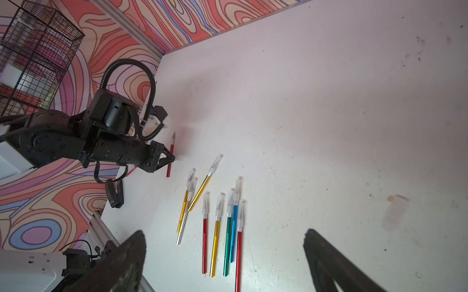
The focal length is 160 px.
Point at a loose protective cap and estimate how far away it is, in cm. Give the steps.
Pixel: (394, 212)
Opposite edges: (390, 230), (399, 194)
Size in the image = √((399 − 390)² + (230 − 194)²) = 37 px
Actual size ≈ 4.5 cm
Distance = focal length × actual size ÷ size in the image = 160 × 4.5 ÷ 37 = 19.5 cm
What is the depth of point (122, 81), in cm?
71.1
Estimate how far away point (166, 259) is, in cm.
39.3
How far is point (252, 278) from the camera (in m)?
0.28
